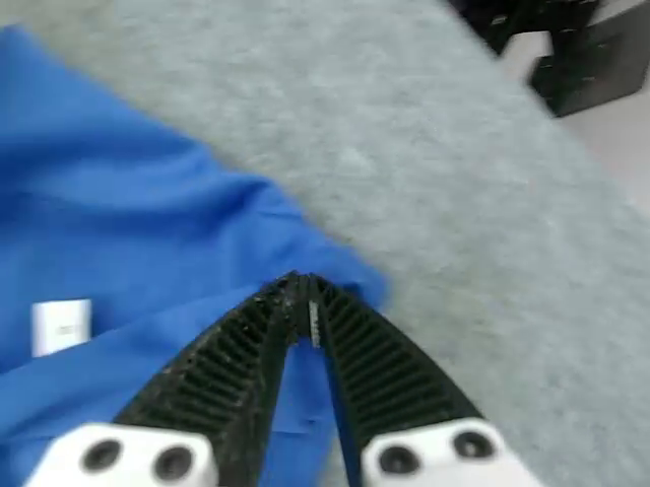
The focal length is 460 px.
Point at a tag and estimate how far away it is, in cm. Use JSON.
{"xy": [59, 322], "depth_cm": 17.5}
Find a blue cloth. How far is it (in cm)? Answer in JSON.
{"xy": [123, 217], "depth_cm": 18.8}
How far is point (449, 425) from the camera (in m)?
0.08
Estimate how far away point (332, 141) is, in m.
0.23
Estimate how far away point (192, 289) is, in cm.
19.8
